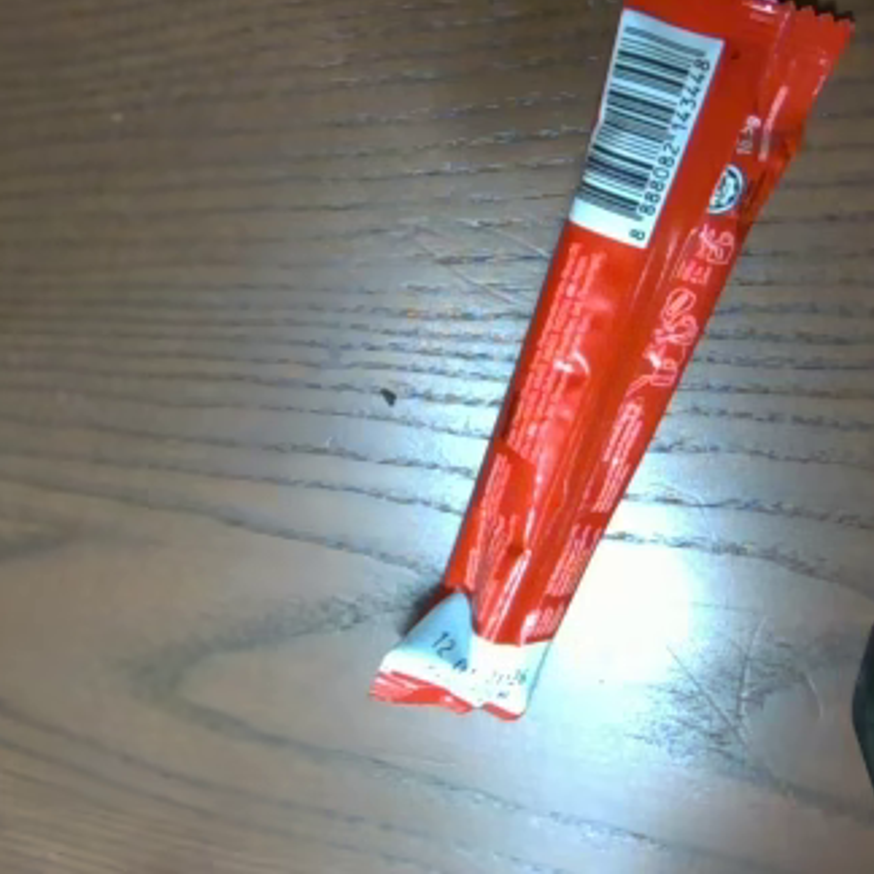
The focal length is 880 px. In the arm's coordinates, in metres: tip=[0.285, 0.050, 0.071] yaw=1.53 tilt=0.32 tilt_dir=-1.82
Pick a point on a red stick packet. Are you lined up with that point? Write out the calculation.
Red stick packet: pixel (627, 365)
Spot straight below the gripper: (526, 441)
Gap right in the picture ≈ 0.016 m
Gap up in the picture ≈ 0.017 m
Picture right, in the arm's axes = (cos(yaw), sin(yaw)) = (cos(1.53), sin(1.53)) = (0.041, 0.999)
Picture up, in the arm's axes = (-sin(yaw), cos(yaw)) = (-0.999, 0.041)
Move = gap right * picture right + gap up * picture up = 0.016 * (0.041, 0.999) + 0.017 * (-0.999, 0.041) = (-0.016, 0.017) m
Goal = tip + move = (0.285, 0.050) + (-0.016, 0.017) = (0.269, 0.067) m
Distance to move = sqrt((-0.016)^2 + 0.017^2) = 0.023 m
Lined up (within 0.02 m)? 0.023 >= 0.02, so no
